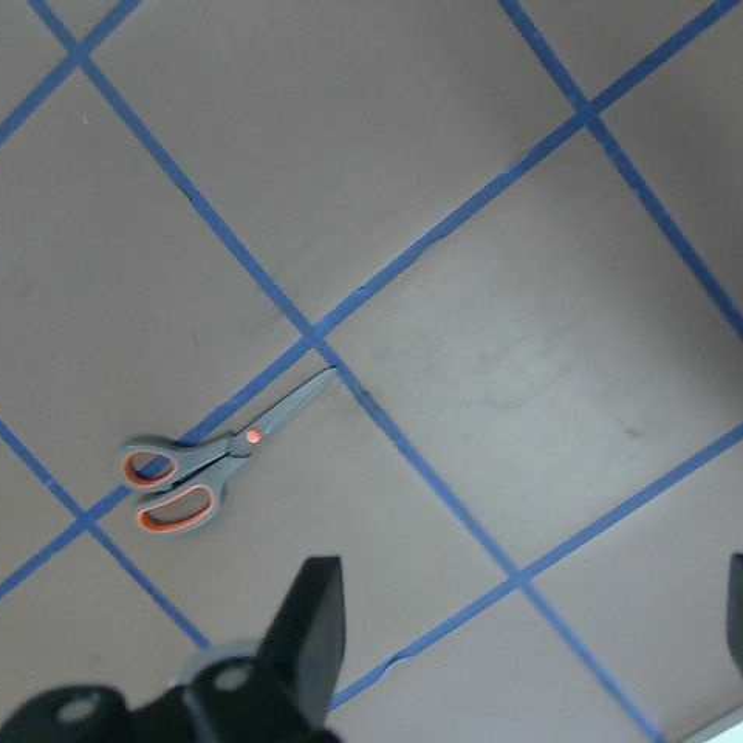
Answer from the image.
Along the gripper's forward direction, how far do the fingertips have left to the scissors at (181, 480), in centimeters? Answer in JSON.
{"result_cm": 36.6}
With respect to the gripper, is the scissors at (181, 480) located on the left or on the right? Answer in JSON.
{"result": "left"}
